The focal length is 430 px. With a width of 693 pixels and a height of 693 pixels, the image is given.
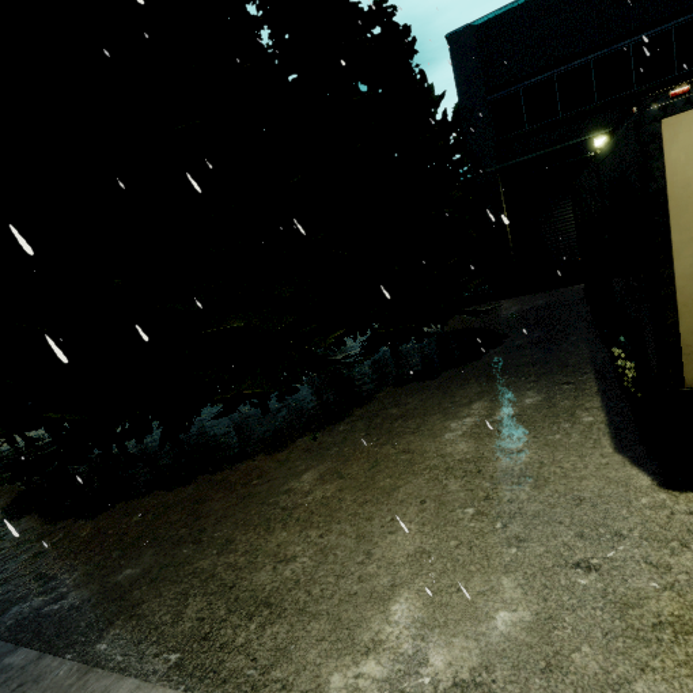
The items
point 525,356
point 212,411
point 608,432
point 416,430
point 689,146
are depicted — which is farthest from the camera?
point 212,411

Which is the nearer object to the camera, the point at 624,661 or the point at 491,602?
the point at 624,661

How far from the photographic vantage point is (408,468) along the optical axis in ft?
20.4

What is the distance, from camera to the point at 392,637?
344cm

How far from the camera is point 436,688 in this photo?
9.62ft

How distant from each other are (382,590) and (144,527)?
4353 mm

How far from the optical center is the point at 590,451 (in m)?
5.38

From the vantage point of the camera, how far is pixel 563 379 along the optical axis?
26.1 feet

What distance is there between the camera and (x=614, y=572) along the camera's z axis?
138 inches

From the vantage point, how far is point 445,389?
9202 millimetres

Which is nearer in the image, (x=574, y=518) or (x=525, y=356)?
(x=574, y=518)

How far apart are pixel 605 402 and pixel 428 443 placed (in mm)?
2762

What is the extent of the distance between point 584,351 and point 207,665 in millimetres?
8800

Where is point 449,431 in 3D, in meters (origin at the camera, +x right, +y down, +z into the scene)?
(1.70, 1.44, 7.08)

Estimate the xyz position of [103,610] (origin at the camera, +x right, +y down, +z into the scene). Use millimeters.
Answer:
(-2773, 3047, 4818)

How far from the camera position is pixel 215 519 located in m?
6.24

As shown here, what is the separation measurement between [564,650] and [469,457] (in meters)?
3.16

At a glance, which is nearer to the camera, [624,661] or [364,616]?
[624,661]

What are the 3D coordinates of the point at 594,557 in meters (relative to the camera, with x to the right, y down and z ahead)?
(2.19, 1.88, 3.71)

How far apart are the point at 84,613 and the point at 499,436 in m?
5.80

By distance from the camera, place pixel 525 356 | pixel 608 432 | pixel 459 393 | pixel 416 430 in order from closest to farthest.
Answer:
pixel 608 432 → pixel 416 430 → pixel 459 393 → pixel 525 356

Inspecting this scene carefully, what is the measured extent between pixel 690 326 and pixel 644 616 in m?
2.38

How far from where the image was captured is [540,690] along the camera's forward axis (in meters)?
2.73
